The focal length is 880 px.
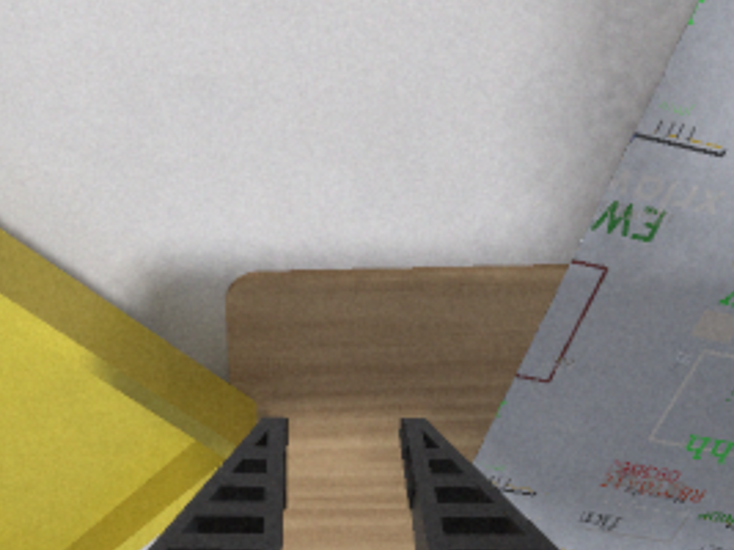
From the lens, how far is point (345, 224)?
8.22 inches

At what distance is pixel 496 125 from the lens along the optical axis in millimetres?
197

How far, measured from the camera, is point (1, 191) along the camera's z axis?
0.195 metres

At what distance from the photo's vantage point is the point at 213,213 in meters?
0.204

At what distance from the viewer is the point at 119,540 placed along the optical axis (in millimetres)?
235

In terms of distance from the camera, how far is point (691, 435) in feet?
0.839

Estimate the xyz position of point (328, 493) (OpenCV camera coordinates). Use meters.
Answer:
(-0.012, 0.062, 0.258)

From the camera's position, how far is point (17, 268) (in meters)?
0.194

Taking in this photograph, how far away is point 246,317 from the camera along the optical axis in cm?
21.9

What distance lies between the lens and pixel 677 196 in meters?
0.210
